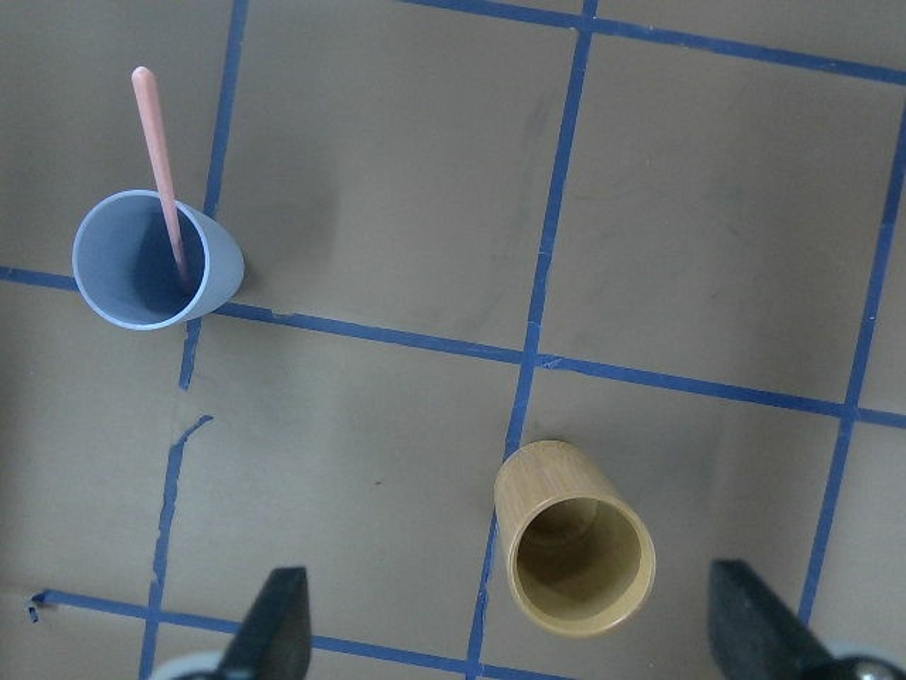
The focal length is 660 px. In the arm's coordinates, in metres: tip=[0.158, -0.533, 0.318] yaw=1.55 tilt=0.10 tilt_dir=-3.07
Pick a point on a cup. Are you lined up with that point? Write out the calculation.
Cup: at (123, 265)
Going straight down, the gripper lands at: (478, 413)
Offset right in the image: about -0.224 m
Offset up in the image: about 0.107 m
Image right, in the arm's axes = (cos(yaw), sin(yaw)) = (cos(1.55), sin(1.55)) = (0.021, 1.000)
Image up, in the arm's axes = (-sin(yaw), cos(yaw)) = (-1.000, 0.021)
Move = offset right * image right + offset up * image up = -0.224 * (0.021, 1.000) + 0.107 * (-1.000, 0.021) = (-0.112, -0.222) m
Goal = tip + move = (0.158, -0.533) + (-0.112, -0.222) = (0.046, -0.755) m
Distance to move = sqrt((-0.112)^2 + (-0.222)^2) = 0.249 m
Lined up (within 0.02 m)? 0.249 >= 0.02, so no
